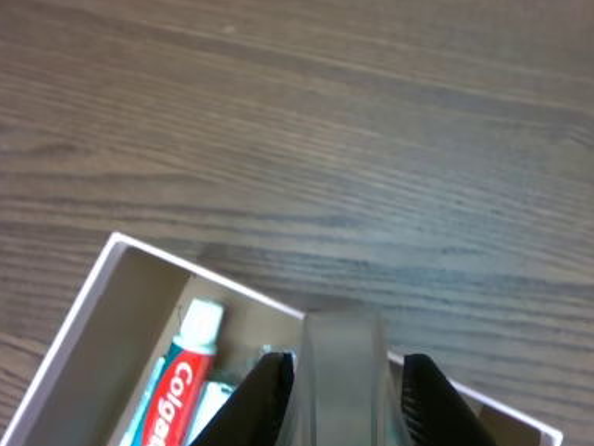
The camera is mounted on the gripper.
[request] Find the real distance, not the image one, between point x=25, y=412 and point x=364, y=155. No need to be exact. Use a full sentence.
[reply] The distance of point x=25, y=412 from point x=364, y=155 is about 211 millimeters.
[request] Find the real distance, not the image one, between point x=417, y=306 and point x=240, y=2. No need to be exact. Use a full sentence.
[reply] The distance of point x=417, y=306 from point x=240, y=2 is about 229 millimeters.
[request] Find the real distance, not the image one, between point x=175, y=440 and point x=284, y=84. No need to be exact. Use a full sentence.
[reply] The distance of point x=175, y=440 from point x=284, y=84 is about 211 millimeters.
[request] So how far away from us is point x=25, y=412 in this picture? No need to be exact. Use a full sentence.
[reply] Point x=25, y=412 is at a depth of 199 millimeters.
